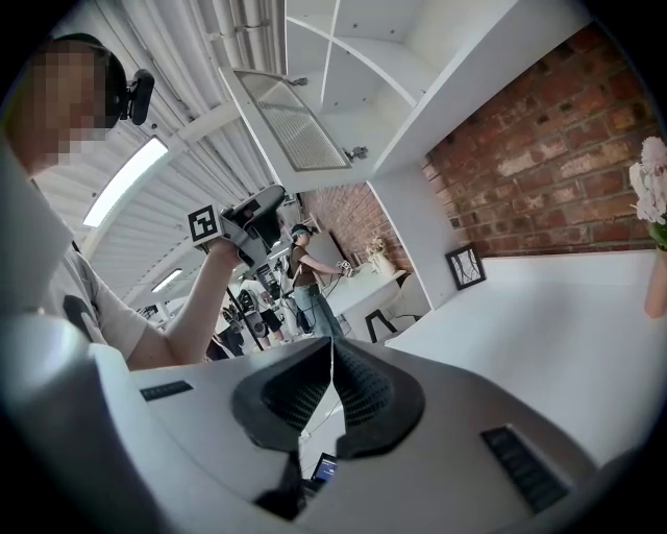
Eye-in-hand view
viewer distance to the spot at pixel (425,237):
0.492 m
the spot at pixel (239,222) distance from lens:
0.256 m
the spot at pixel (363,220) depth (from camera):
1.366 m
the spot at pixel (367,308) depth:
1.060 m
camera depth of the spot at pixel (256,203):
0.261 m
